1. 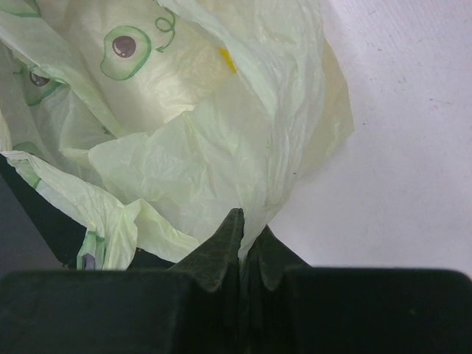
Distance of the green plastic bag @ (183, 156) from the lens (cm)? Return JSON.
{"result_cm": 20}
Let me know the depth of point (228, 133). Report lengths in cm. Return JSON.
{"result_cm": 18}
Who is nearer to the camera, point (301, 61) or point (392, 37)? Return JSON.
{"result": "point (301, 61)"}
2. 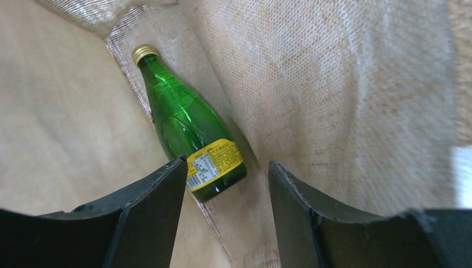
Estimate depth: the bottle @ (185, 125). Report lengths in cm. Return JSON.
{"result_cm": 24}
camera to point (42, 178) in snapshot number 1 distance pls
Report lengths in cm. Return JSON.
{"result_cm": 21}
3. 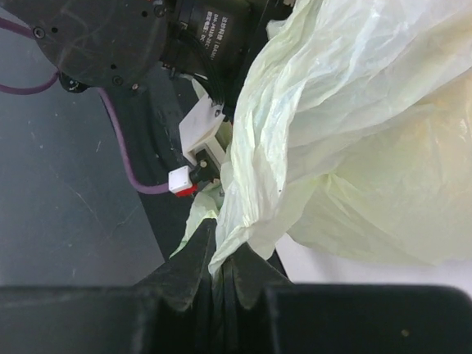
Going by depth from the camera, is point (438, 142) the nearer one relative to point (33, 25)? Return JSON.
{"result": false}
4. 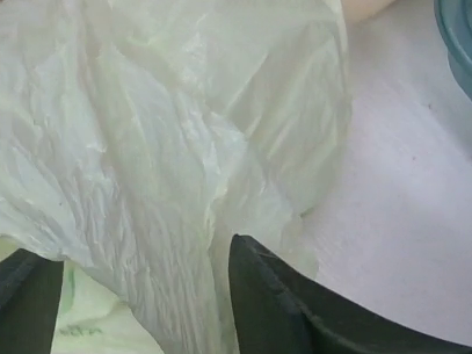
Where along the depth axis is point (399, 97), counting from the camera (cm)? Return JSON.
{"result_cm": 42}
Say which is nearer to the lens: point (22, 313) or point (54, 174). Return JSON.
{"result": "point (22, 313)"}
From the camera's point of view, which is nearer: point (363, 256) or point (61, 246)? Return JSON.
{"result": "point (61, 246)"}
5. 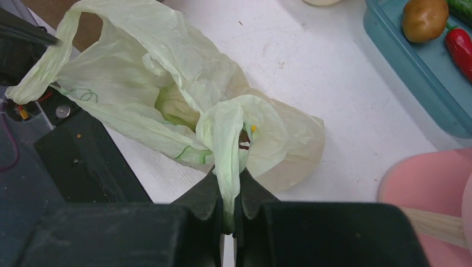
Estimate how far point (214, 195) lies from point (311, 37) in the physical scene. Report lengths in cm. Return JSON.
{"result_cm": 48}
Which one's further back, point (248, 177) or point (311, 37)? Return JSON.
{"result": "point (311, 37)"}
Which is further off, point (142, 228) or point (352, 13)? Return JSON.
{"result": "point (352, 13)"}
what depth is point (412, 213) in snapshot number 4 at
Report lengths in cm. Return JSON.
{"result_cm": 40}
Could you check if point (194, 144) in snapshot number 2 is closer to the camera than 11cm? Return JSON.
{"result": false}
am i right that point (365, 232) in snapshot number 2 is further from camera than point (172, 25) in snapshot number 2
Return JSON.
{"result": false}
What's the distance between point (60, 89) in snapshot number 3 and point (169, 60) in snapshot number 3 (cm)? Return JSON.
{"result_cm": 33}
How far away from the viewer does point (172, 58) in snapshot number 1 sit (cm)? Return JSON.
{"result_cm": 32}
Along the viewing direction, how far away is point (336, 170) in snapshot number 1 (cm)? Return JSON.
{"result_cm": 32}
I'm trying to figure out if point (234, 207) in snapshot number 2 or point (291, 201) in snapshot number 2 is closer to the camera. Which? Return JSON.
{"result": "point (291, 201) in snapshot number 2"}
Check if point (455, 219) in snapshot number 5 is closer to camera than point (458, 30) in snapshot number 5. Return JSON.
{"result": true}
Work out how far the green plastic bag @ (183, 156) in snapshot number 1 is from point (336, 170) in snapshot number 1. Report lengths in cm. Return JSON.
{"result_cm": 18}
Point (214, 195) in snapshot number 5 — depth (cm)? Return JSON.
{"result_cm": 9}
